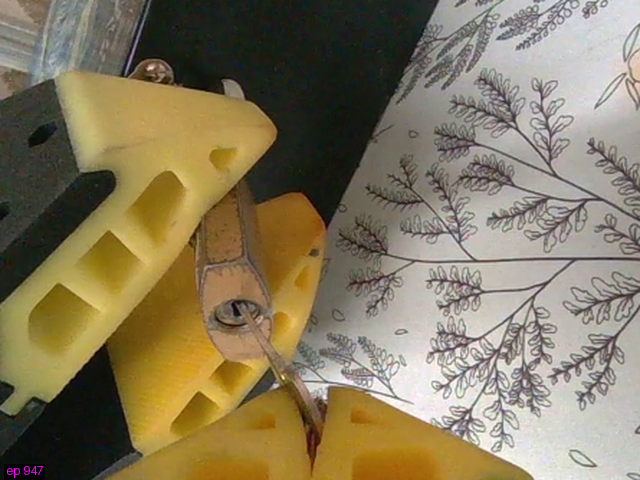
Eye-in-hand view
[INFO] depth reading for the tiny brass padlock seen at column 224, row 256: 0.092 meters.
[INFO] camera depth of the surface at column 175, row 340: 0.118 meters.
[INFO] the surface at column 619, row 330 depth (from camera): 0.119 meters.
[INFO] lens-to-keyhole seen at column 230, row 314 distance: 0.098 meters.
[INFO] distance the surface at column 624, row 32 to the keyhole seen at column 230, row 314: 0.107 meters.
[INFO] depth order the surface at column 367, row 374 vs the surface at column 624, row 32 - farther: The surface at column 367, row 374.
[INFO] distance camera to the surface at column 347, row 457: 0.072 meters.
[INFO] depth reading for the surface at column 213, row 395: 0.119 meters.
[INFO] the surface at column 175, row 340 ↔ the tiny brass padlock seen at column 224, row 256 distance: 0.035 meters.
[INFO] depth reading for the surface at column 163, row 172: 0.094 meters.
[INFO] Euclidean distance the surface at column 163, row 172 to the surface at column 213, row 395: 0.051 meters.
